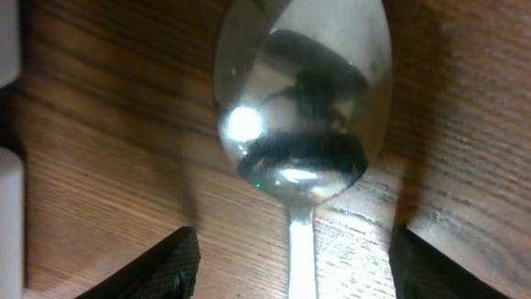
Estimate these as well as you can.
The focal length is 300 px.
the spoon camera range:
7 centimeters
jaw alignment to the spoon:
0 centimeters right, 6 centimeters up
